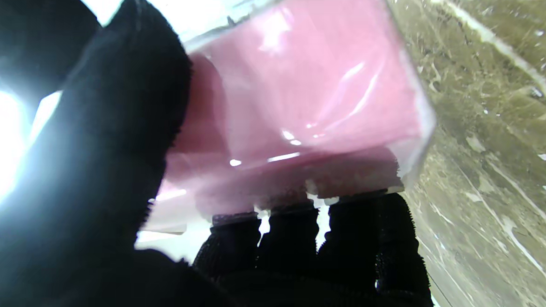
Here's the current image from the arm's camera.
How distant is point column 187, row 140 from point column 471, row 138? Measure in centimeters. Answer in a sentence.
The vector from point column 471, row 138 to point column 187, row 140 has a length of 19.1 centimeters.
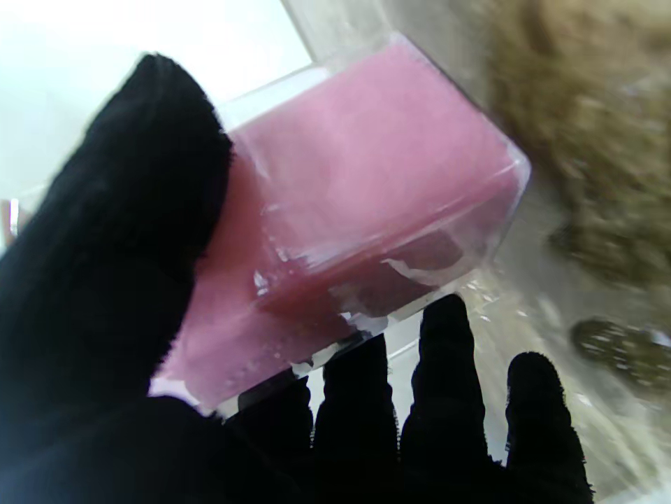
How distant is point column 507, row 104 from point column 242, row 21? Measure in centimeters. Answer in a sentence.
The vector from point column 242, row 21 to point column 507, row 104 has a length of 44.4 centimeters.
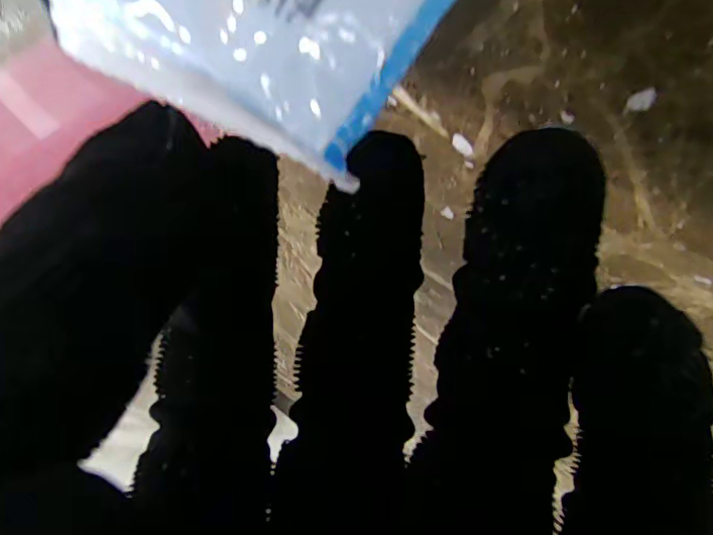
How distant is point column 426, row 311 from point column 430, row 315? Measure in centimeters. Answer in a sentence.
The vector from point column 430, row 315 to point column 426, row 311 has a length of 0.2 centimeters.
